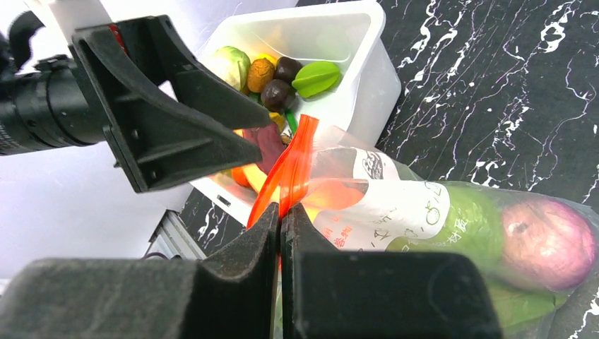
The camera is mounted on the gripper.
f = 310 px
Say the depth of the spot at x=448, y=141. Tell me briefly. Depth: 15.8 inches.
Which is farther away in this picture, the spot at x=291, y=66 or the spot at x=580, y=56? Tell me briefly. Looks like the spot at x=291, y=66.
what's the real distance the spot at x=291, y=66 to the spot at x=524, y=31
Tell me briefly. Around 14.4 inches, point to point.
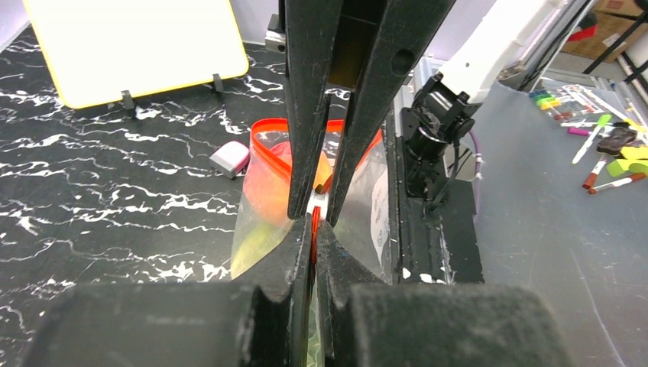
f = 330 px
Say the depth of the spot at x=225, y=233. Tell me briefly. Depth: 17.8 inches.
Which is farther away in this picture, the spot at x=44, y=132 or the spot at x=490, y=92? Tell me briefly. Looks like the spot at x=490, y=92.
what's the real distance the spot at x=225, y=233 to the spot at x=133, y=228
Tell me briefly. Around 4.8 inches, point to point.
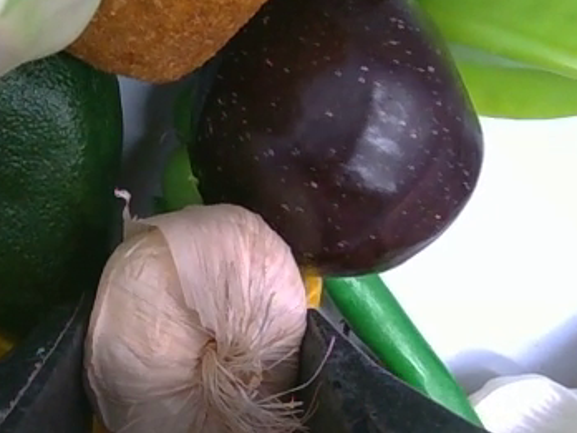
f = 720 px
Say the depth of the spot at x=50, y=335. Tell me briefly. Depth: 4.7 inches.
Which is farther away in this picture, the spot at x=355, y=90 or the spot at x=572, y=252? Tell me briefly. Looks like the spot at x=572, y=252.
what's the real distance the spot at x=52, y=244 to the spot at x=9, y=75
Tell me briefly. Around 1.5 inches, point to point.
